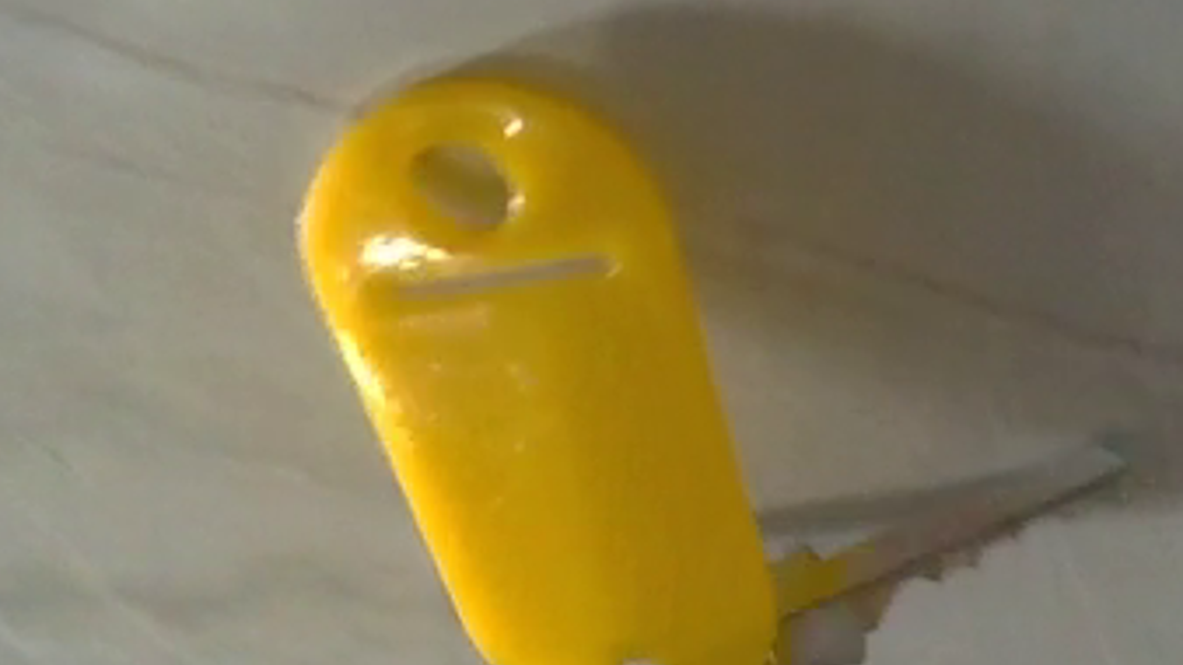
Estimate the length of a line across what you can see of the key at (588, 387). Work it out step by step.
Physical size: about 2.1 cm
Edge pixels: (386, 455), (704, 349)
Size in pixels = sqrt((704 - 386)^2 + (455 - 349)^2) = 335 px
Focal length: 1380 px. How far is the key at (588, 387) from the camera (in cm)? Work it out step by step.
Depth = focal length * physical size / size in pixels = 1380 * 2.1 / 335 = 8.7 cm
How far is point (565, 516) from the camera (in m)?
0.087
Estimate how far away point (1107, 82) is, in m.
0.072
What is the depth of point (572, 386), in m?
0.081
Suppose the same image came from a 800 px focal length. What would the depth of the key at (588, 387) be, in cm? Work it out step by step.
Depth = focal length * physical size / size in pixels = 800 * 2.1 / 335 = 5.0 cm
